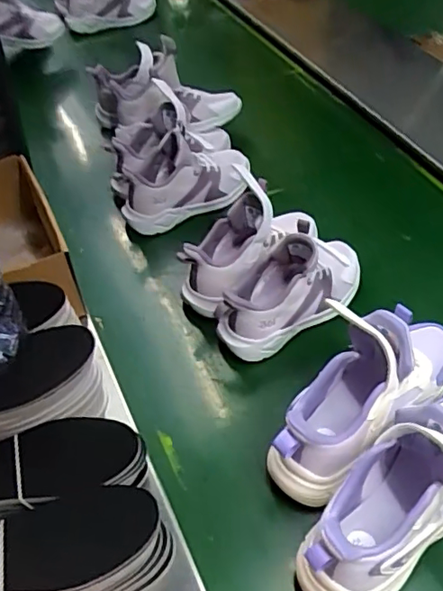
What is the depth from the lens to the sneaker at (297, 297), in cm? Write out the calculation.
Edge pixels: (231, 352), (345, 243)
Actual size across the view ~ 18.3 cm
Apparent size = sqrt((345 - 231)**2 + (352 - 243)**2) = 158 px
Focal length ~ 560 px
Depth = focal length * actual size / apparent size = 560 * 18.3 / 158 = 64.9 cm
